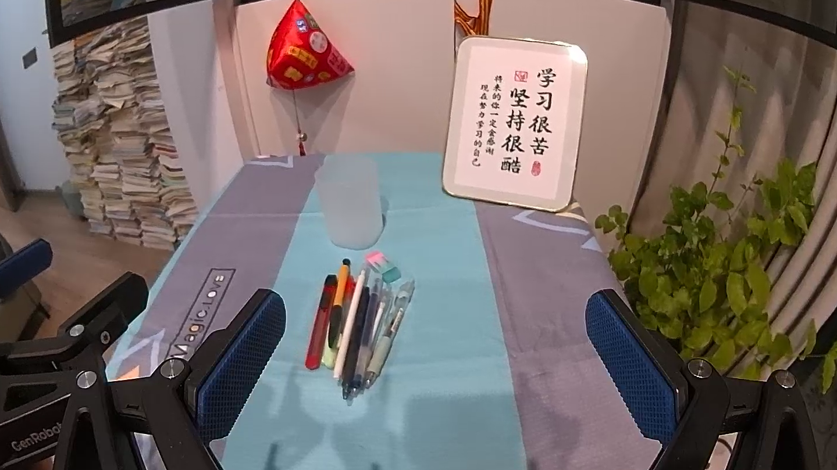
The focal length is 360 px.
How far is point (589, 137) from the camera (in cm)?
85.2
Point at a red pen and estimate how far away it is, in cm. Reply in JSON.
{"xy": [317, 337], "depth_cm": 31.6}
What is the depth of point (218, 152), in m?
0.81
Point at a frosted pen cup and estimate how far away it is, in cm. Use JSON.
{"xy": [346, 179], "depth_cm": 42.1}
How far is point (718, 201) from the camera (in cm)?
48.1
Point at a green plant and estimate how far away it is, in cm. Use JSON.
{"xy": [695, 282], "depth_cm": 51.5}
